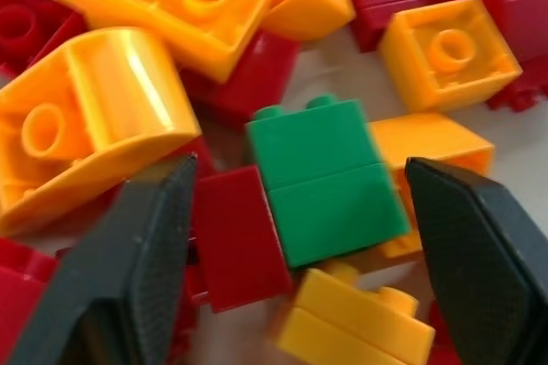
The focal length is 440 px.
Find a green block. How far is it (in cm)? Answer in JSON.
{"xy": [344, 212], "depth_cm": 10.4}
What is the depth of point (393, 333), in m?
0.093
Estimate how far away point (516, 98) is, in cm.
13.1
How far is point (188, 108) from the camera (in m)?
0.103
